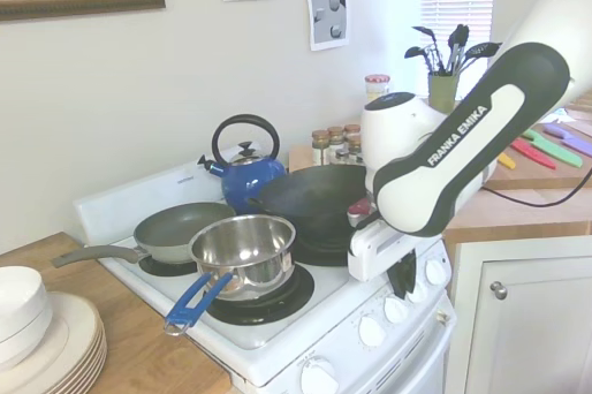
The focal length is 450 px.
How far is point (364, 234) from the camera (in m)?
0.65
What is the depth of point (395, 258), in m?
0.69
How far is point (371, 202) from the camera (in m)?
0.67
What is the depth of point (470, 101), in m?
0.42
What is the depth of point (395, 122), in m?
0.58
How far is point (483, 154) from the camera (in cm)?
43.4
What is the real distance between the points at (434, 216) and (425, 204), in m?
0.02
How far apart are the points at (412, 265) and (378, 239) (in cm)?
13.0
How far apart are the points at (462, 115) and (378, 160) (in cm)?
18.8
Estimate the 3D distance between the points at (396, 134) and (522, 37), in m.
0.21
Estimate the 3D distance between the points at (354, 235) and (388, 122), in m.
0.17
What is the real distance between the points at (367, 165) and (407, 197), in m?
0.14
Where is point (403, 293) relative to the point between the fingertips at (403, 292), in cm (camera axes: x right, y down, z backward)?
-0.4, -0.2, 1.5
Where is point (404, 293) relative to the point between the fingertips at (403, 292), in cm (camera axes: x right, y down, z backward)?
-0.3, -0.3, 1.8
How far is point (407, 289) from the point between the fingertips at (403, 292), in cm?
1.9
